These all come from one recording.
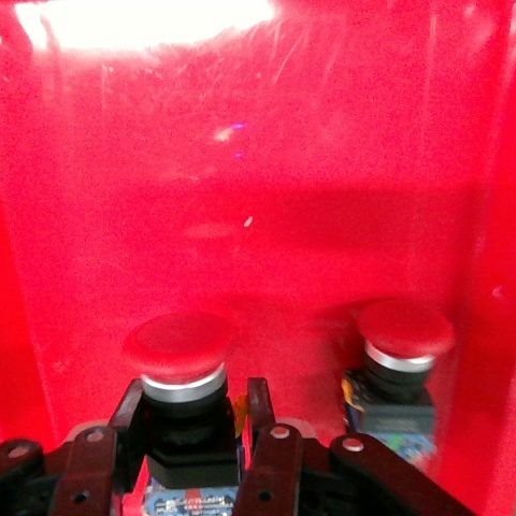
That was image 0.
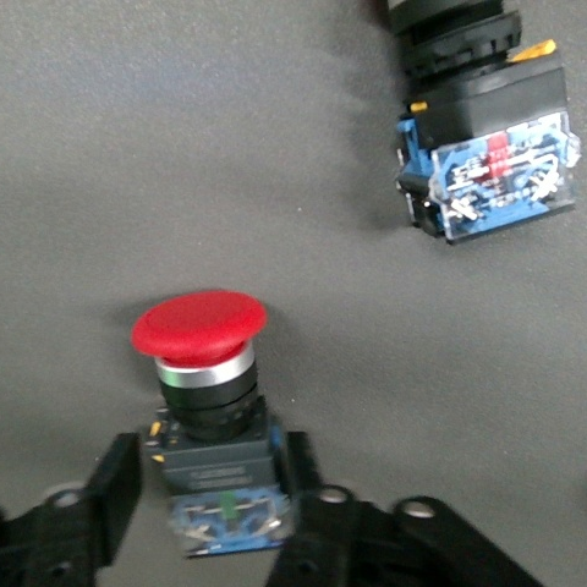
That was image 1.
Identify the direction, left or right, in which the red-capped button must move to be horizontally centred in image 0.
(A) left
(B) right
A
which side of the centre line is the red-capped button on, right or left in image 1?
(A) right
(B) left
B
